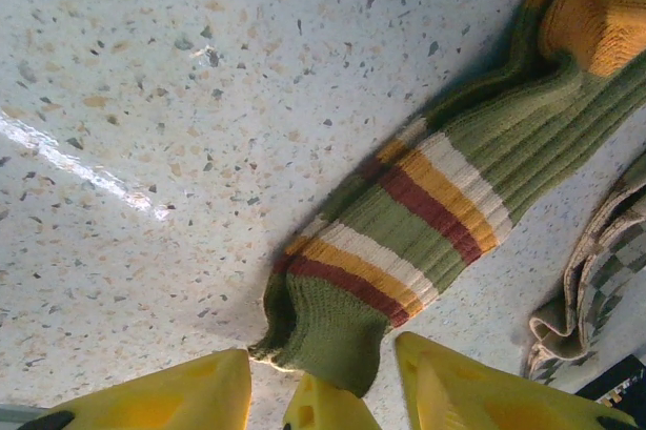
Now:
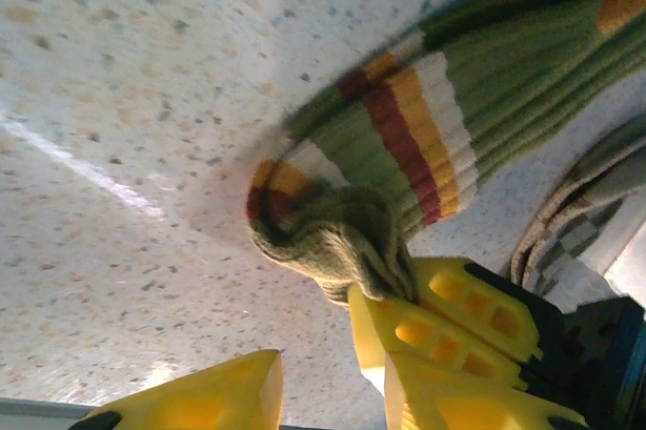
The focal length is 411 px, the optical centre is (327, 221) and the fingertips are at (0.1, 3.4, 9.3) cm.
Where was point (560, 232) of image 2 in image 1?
[613, 246]
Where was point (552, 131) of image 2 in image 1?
[581, 160]
